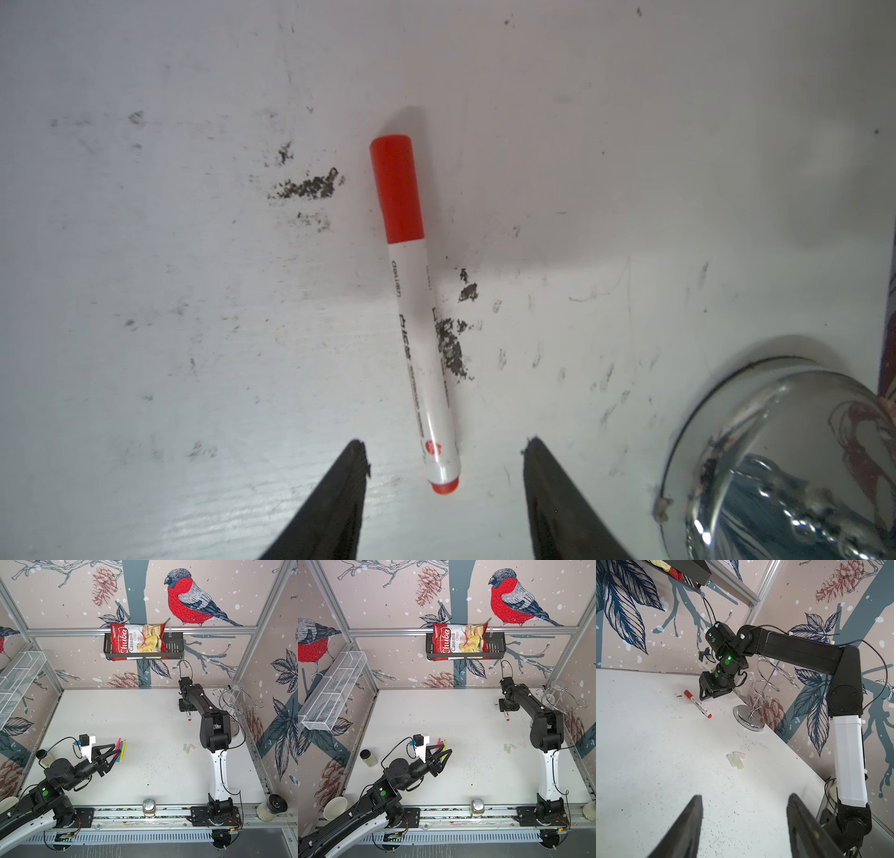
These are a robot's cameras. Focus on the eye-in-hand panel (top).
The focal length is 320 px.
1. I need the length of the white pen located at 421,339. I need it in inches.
approximately 5.6 in
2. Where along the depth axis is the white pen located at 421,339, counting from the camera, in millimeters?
approximately 133 mm
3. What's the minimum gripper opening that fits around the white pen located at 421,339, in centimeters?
approximately 1.5 cm
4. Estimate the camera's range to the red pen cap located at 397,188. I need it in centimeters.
approximately 12.3 cm
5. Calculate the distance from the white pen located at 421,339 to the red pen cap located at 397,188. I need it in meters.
approximately 0.059 m
